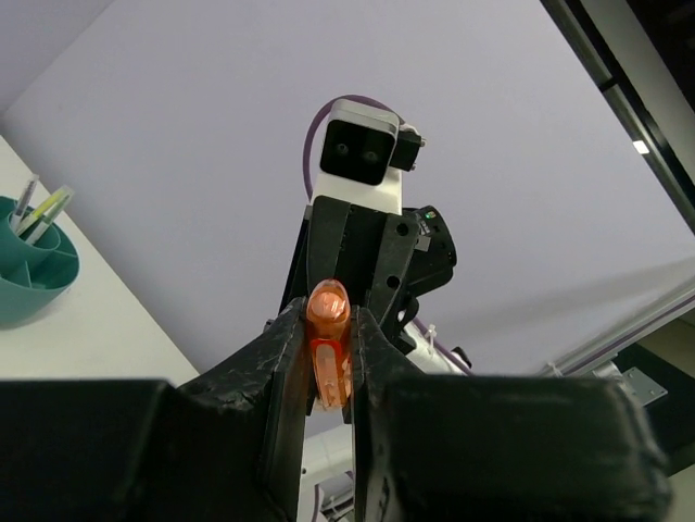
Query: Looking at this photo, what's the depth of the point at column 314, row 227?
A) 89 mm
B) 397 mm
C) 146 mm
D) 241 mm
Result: D) 241 mm
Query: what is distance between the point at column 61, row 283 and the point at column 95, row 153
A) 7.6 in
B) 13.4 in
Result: B) 13.4 in
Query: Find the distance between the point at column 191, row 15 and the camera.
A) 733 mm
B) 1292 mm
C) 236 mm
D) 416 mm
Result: A) 733 mm
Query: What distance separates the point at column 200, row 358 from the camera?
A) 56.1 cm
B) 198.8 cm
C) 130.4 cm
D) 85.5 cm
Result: D) 85.5 cm
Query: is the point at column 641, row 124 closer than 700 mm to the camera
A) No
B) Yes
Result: A) No
